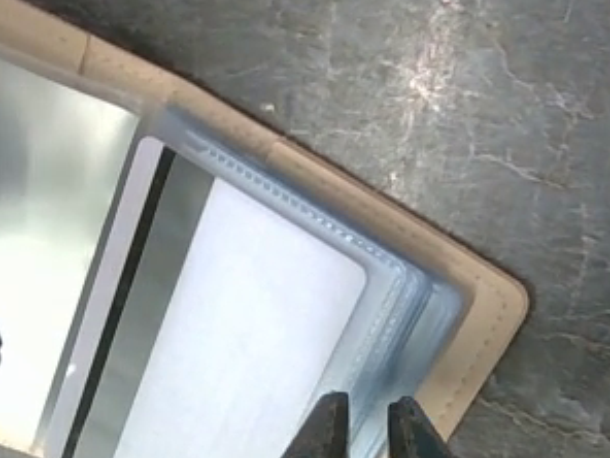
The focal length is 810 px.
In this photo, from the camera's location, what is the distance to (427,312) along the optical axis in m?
0.147

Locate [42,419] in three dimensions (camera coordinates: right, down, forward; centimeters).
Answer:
(-6.2, 4.5, 19.3)

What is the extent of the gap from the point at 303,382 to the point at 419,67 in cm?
6.3

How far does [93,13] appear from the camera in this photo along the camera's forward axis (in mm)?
178

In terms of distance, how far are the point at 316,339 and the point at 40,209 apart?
6.8 cm

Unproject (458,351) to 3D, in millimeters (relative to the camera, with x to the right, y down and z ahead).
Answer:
(30, 24, 154)

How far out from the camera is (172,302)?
168 mm

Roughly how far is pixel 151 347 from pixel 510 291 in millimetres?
76

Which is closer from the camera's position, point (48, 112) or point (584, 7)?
point (584, 7)

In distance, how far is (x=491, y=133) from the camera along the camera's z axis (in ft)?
0.474

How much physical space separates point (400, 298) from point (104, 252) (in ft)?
0.217

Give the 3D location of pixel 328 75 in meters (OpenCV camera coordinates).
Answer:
(0.005, -0.029, 0.157)

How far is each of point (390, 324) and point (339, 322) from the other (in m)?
0.010

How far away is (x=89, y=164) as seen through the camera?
0.565 feet

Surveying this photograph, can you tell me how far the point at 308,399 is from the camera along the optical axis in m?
0.158

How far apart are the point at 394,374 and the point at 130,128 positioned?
72mm

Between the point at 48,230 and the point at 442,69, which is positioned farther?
the point at 48,230

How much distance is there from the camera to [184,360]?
169 mm

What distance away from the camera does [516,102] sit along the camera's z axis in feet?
0.464

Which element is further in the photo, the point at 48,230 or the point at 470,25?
the point at 48,230

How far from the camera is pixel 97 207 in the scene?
0.174 metres
